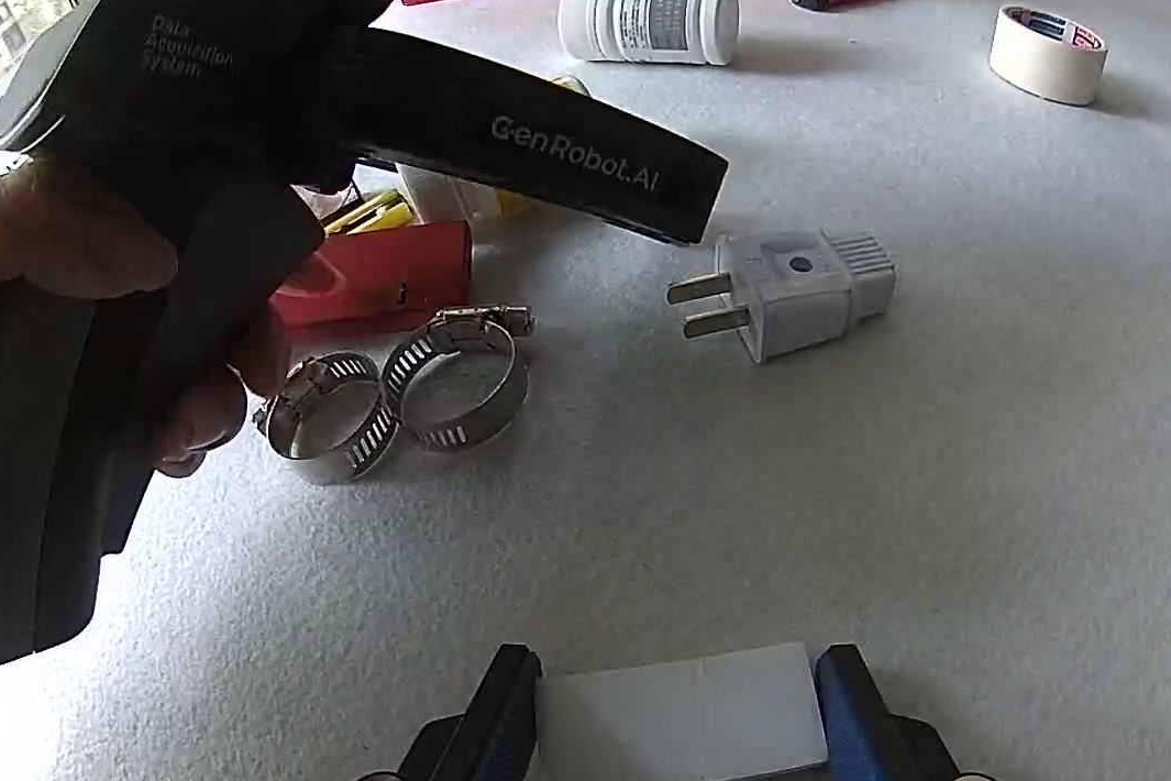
How far into the scene is the grey felt table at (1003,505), counting from the camera? In meters, please.

around 0.141 meters

Which one's nearer, the flat white block or the white plug?

the flat white block

Tell me the actual length of the white plug. In meters, please.

around 0.057 meters

